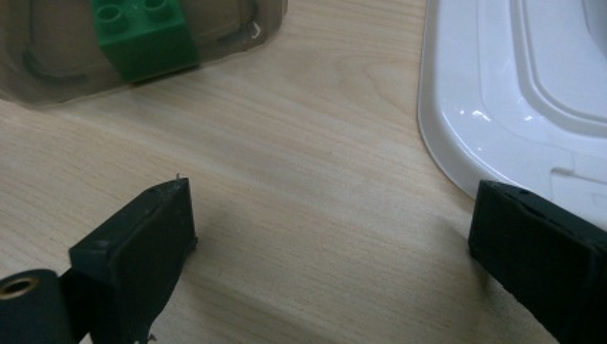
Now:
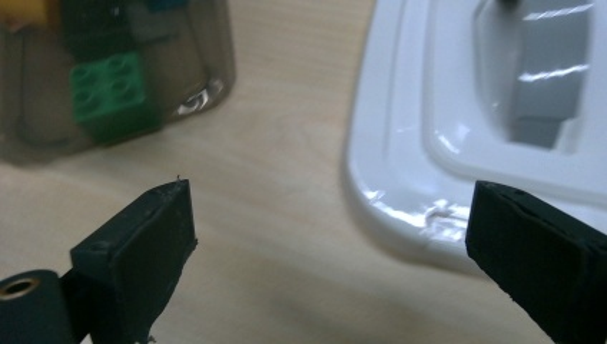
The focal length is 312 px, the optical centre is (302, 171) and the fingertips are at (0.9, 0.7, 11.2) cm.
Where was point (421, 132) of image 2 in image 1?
[517, 73]
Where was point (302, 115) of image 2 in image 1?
[366, 56]
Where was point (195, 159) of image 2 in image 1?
[240, 103]
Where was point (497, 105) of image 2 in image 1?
out of view
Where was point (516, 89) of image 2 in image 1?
out of view
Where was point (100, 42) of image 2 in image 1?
out of view
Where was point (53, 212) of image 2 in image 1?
[70, 159]
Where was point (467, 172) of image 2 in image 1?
[583, 121]
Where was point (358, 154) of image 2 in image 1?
[447, 97]
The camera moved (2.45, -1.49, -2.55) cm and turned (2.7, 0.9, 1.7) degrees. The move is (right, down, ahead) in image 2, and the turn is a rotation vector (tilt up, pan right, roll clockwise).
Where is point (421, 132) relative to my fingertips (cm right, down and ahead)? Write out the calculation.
Same point in image 1: (517, 73)
Lens distortion: small
Without the rotation = (517, 73) rotated by (-2.7, -0.9, -1.7) degrees = (504, 84)
Disparity in x = 504 - 421 = 83 px
Pixels from centre = 504 - 302 = 202 px
Depth = (focal length × move right - pixels from centre × move ahead) / disparity = (312 × 2.45 - 202 × (-2.55)) / 83 = (764.4 - (-515.1)) / 83 = 1279.5 / 83 = 15.4 cm
Right of the camera = (x - centre x) × depth / focal length = (421 - 302) × 15.4 / 312 = 5.9 cm
Down from the camera = (y - centre y) × depth / focal length = (132 - 171) × 15.4 / 312 = -1.9 cm
Offset = (right, down, depth) - fingertips = (5.9, -1.9, 15.4) - (0.9, 0.7, 11.2) = (5.0, -2.6, 4.2) cm
If I closed now, would that point be between the fingertips? no
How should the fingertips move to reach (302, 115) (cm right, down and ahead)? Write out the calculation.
Same point in image 1: (366, 56)
Lens distortion: small
Without the rotation = (366, 56) rotated by (-2.7, -0.9, -1.7) degrees = (357, 71)
Disparity in x = 357 - 302 = 55 px
Pixels from centre = 357 - 302 = 55 px
Depth = (focal length × move right - pixels from centre × move ahead) / disparity = (312 × 2.45 - 55 × (-2.55)) / 55 = (764.4 - (-140.25)) / 55 = 904.65 / 55 = 16.4 cm
Right of the camera = (x - centre x) × depth / focal length = (302 - 302) × 16.4 / 312 = 0.0 cm
Down from the camera = (y - centre y) × depth / focal length = (115 - 171) × 16.4 / 312 = -2.9 cm
Offset = (right, down, depth) - fingertips = (0.0, -2.9, 16.4) - (0.9, 0.7, 11.2) = (-0.9, -3.6, 5.2) cm
If I closed now, would that point be between the fingertips? no
